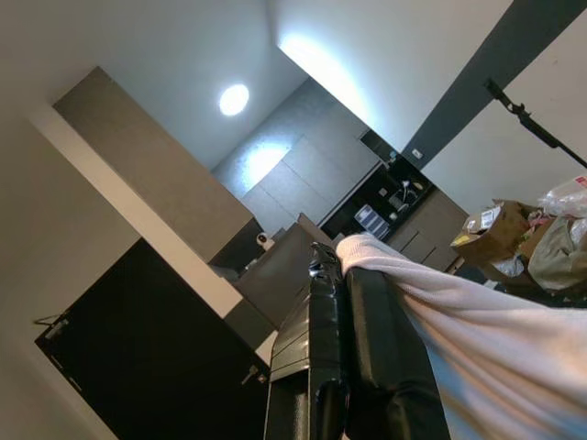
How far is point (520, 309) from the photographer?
0.087m

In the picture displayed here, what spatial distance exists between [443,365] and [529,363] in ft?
0.061

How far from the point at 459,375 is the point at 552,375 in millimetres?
19

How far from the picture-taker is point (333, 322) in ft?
0.238

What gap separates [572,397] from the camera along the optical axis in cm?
8.2

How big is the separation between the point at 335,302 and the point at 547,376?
0.159ft

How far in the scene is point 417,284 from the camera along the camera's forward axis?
0.093 m

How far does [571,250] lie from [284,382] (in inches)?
58.54

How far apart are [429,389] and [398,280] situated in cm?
3.3

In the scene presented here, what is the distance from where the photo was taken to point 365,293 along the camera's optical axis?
78 millimetres

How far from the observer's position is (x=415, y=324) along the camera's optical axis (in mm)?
97

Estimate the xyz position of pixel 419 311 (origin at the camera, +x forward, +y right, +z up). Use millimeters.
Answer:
(95, 31, -23)

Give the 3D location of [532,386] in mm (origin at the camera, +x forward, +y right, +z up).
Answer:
(82, 52, -37)

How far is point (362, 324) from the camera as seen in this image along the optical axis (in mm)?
71

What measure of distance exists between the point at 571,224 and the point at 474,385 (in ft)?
5.034

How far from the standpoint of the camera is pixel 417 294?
9.4 cm

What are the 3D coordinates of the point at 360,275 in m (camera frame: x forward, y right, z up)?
(0.085, 0.014, -0.013)

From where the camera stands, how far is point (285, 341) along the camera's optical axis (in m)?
0.077
